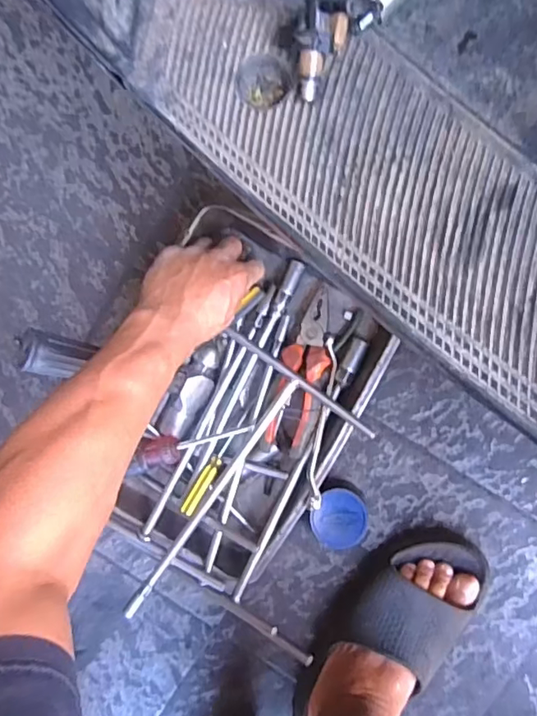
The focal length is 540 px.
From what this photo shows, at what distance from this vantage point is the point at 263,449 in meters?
0.559

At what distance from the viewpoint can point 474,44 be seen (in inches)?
12.60

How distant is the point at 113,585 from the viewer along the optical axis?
62.4cm

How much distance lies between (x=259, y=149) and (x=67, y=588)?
29.9 centimetres

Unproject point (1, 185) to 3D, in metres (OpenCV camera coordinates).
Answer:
(-0.300, -0.193, 0.643)

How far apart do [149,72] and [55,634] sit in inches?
13.24

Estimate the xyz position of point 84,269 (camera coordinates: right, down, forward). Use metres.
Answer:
(-0.205, -0.098, 0.631)

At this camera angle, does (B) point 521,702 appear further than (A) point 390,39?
Yes

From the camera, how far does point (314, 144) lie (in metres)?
0.339

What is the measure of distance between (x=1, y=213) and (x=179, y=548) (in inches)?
16.74

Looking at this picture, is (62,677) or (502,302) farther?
(502,302)

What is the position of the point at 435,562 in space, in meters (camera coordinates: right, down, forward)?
(0.177, 0.217, 0.557)

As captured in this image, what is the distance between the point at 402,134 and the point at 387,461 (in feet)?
1.179

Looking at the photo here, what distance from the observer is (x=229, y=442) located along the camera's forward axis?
0.578 metres

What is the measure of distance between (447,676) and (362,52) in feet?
1.960

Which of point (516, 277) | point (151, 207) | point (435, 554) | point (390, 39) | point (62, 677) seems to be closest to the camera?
point (62, 677)

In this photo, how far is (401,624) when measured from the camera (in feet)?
1.718

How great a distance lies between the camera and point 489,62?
0.317 metres

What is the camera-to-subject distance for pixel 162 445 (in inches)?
22.10

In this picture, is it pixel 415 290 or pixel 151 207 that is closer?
pixel 415 290

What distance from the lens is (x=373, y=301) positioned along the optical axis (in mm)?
320

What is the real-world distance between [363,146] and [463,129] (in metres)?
0.059

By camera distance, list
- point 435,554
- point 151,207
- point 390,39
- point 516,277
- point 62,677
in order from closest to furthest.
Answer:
point 62,677
point 516,277
point 390,39
point 435,554
point 151,207
